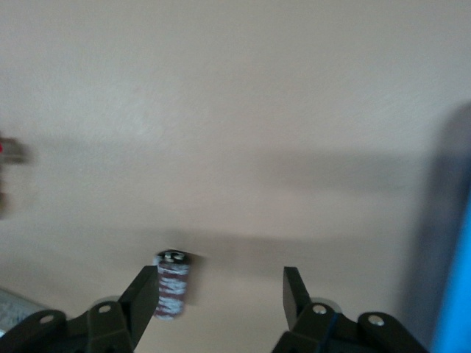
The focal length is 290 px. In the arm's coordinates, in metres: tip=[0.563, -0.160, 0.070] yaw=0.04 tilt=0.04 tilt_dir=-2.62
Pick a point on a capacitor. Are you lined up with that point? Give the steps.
Capacitor: pixel (172, 262)
Spot straight below the gripper: (229, 243)
Gap right in the image ≈ -0.043 m
Gap up in the image ≈ -0.008 m
Image right, in the arm's axes = (cos(yaw), sin(yaw)) = (cos(0.04), sin(0.04)) = (0.999, 0.040)
Image up, in the arm's axes = (-sin(yaw), cos(yaw)) = (-0.040, 0.999)
Move = gap right · image right + gap up · image up = -0.043 · (0.999, 0.040) + (-0.008) · (-0.040, 0.999) = (-0.043, -0.010) m
New position = tip + move = (0.563, -0.160) + (-0.043, -0.010) = (0.520, -0.170) m
Length of the move = √((-0.043)² + (-0.010)²) = 0.044 m
Lined up (within 0.02 m)? 0.044 ≥ 0.02, so no
